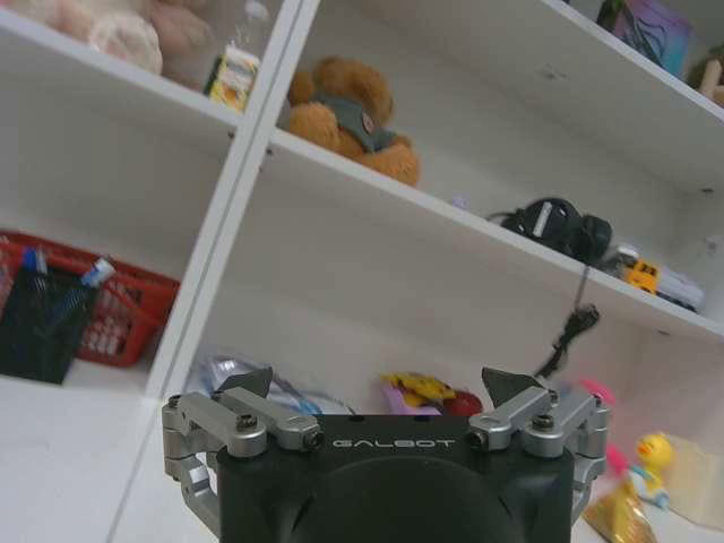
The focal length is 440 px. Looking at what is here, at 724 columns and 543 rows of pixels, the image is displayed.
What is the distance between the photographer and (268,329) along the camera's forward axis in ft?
2.558

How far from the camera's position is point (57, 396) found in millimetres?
426

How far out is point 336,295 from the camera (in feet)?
2.663

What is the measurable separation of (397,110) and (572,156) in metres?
0.409

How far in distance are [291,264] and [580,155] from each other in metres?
0.661

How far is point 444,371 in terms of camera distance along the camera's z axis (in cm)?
89.1

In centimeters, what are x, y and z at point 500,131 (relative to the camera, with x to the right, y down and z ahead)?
(28.9, -28.8, 87.9)

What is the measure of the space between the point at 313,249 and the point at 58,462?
52.3 cm

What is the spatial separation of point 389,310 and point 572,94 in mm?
526

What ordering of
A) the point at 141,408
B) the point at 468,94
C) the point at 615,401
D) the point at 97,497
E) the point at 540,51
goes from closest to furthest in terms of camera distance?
the point at 97,497
the point at 141,408
the point at 540,51
the point at 468,94
the point at 615,401

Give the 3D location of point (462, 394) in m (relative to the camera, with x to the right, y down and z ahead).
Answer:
(0.186, 0.208, 0.774)

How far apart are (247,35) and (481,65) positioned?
443 mm

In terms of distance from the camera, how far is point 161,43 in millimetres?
592

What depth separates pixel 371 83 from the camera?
0.677 m

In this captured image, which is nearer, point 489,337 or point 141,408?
point 141,408

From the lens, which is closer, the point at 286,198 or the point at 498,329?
the point at 286,198

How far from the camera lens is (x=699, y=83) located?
881mm

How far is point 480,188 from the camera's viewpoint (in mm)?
876

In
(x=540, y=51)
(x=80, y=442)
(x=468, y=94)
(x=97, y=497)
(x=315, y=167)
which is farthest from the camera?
(x=468, y=94)

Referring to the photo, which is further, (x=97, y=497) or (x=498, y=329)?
(x=498, y=329)

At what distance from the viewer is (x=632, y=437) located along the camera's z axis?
969 millimetres

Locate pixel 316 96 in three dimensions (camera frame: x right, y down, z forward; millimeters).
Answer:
(-60, -272, 669)

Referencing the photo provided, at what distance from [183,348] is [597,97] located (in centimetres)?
80.7
